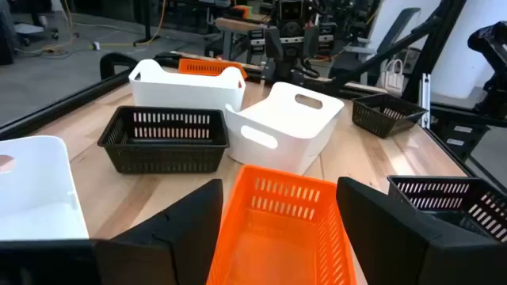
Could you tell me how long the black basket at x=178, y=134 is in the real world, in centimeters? about 15.9 cm
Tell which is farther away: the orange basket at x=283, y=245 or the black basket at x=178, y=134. the black basket
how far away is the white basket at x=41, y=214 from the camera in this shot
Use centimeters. about 26.8 cm
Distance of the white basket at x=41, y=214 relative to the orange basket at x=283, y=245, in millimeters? about 260 mm
